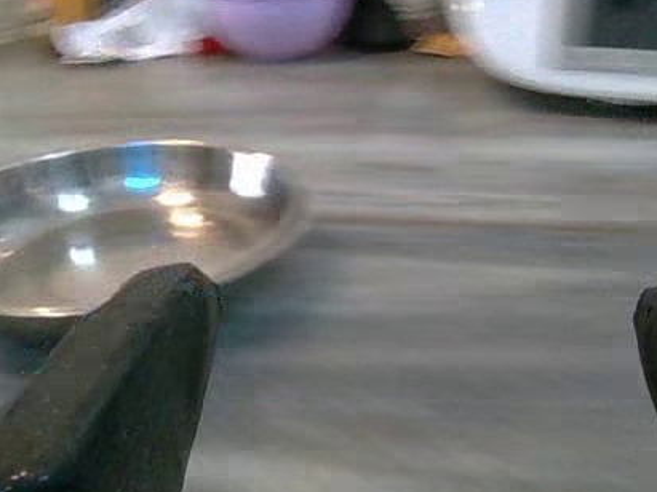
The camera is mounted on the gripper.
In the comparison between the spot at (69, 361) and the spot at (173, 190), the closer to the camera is the spot at (69, 361).
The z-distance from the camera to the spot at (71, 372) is 6.9 centimeters.
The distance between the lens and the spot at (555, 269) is 27.3 centimeters.
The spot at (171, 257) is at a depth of 27.9 centimeters.
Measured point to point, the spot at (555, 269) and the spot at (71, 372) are 23.9 centimeters apart.
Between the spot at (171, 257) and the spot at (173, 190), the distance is 4.1 centimeters.
